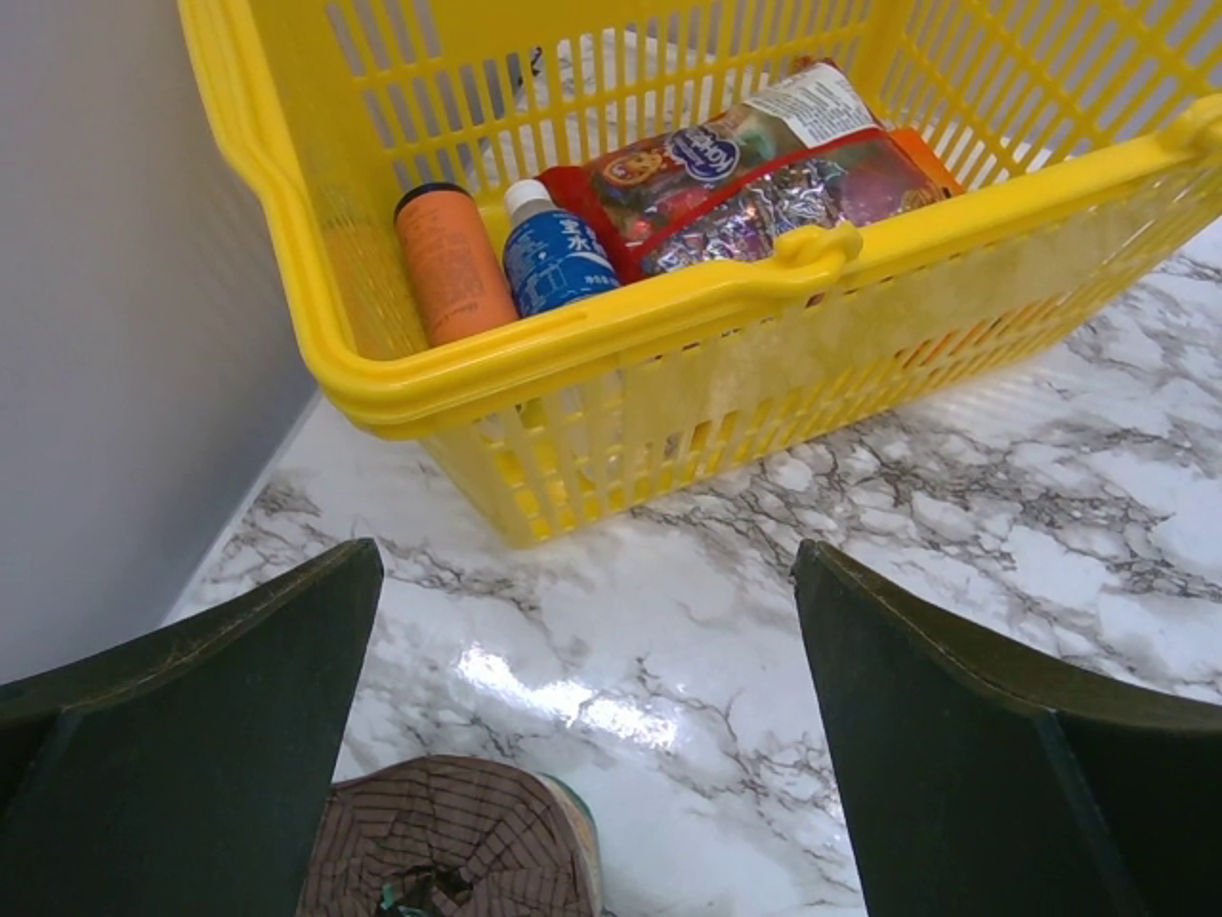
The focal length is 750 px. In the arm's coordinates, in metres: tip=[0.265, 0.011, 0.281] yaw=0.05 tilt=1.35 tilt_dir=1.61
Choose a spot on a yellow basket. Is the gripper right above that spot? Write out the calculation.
Yellow basket: pixel (587, 409)
Going straight down, the gripper lands at: (587, 739)
Gap right in the picture ≈ 0.000 m
Gap up in the picture ≈ 0.091 m
Picture right, in the arm's axes = (cos(yaw), sin(yaw)) = (cos(0.05), sin(0.05)) = (0.999, 0.050)
Picture up, in the arm's axes = (-sin(yaw), cos(yaw)) = (-0.050, 0.999)
Move = gap right × picture right + gap up × picture up = 0.000 × (0.999, 0.050) + 0.091 × (-0.050, 0.999) = (-0.005, 0.091) m
Goal = tip + move = (0.265, 0.011) + (-0.005, 0.091) = (0.260, 0.102) m
Length of the move = √((-0.005)² + 0.091²) = 0.091 m
Lined up (within 0.02 m)? 0.091 ≥ 0.02, so no
